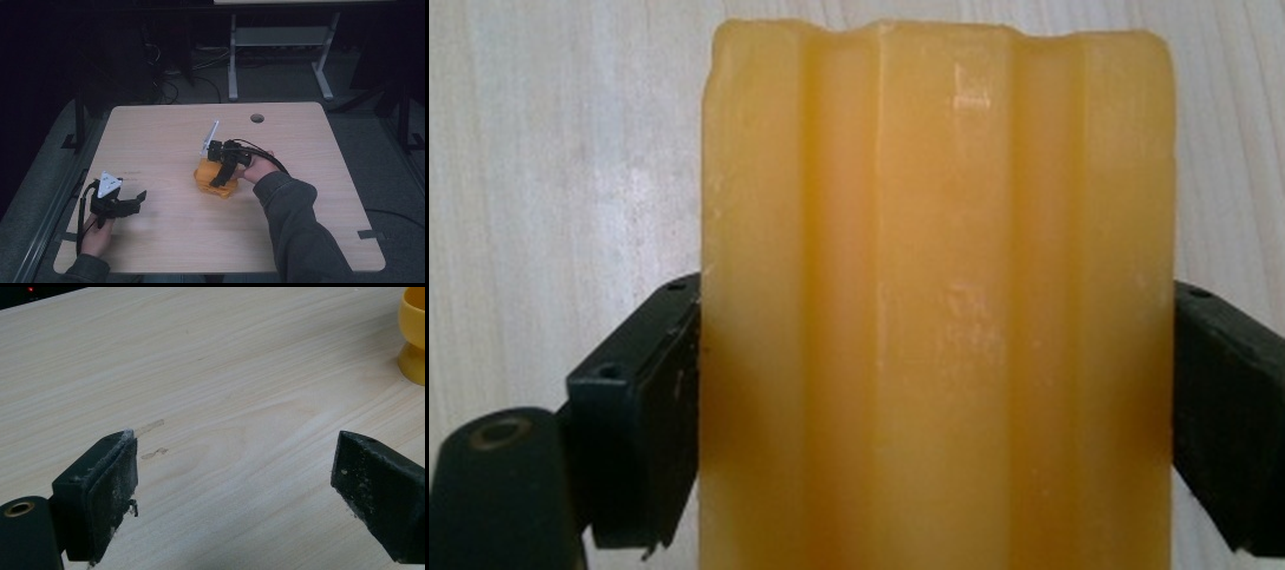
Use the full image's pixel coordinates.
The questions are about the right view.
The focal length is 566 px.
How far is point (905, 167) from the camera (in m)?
0.08
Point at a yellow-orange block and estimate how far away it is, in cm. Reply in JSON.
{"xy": [933, 289], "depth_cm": 7.6}
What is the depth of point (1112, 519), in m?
0.08
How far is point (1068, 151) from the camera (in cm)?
7.8
